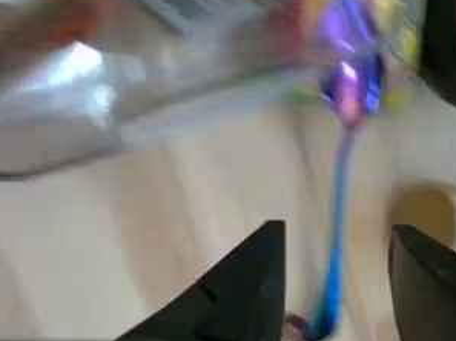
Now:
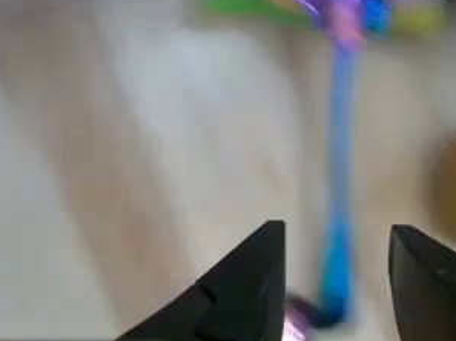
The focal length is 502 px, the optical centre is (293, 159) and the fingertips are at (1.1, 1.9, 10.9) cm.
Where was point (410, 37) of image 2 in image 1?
[391, 112]
